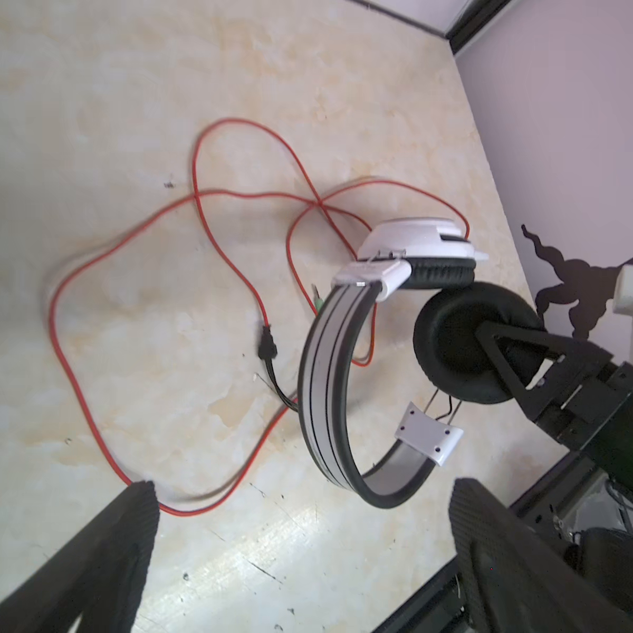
Query: Does the end effector need a leftward or rightward shift to align with the headband at column 328, row 372?
Result: Pretty sure it's right.
